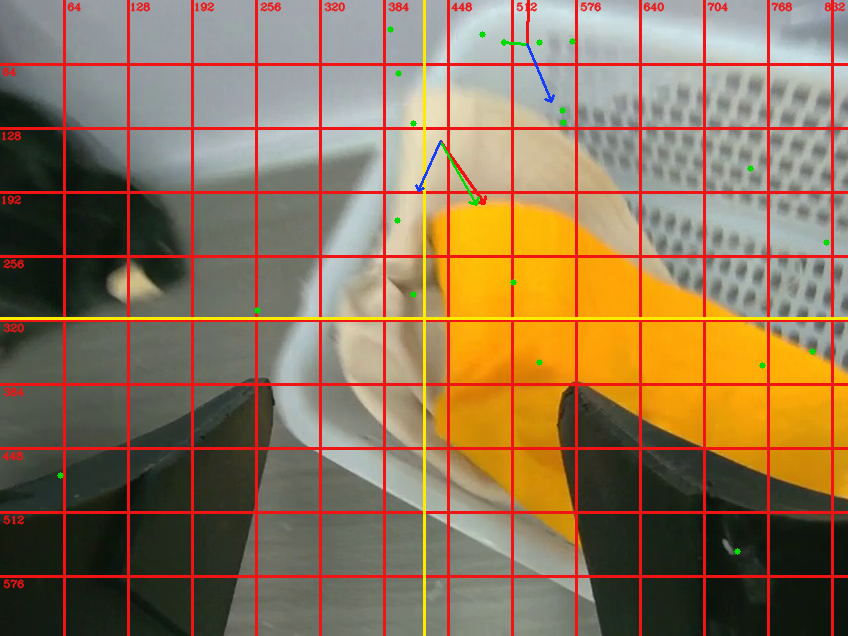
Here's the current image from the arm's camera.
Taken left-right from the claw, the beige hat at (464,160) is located 1.0 inches right.
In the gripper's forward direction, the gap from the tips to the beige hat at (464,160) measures 6.3 inches.
